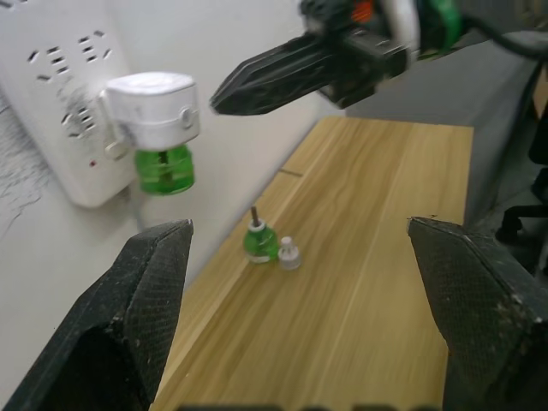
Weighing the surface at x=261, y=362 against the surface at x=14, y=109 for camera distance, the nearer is the surface at x=14, y=109.
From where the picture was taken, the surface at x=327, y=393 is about 30.1 centimeters away.
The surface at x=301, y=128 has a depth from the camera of 66.3 centimeters.
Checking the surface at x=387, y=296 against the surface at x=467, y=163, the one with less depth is the surface at x=387, y=296.
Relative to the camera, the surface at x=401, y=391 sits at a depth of 29.3 centimeters.
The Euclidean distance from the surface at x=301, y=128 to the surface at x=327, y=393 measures 48.2 centimeters.
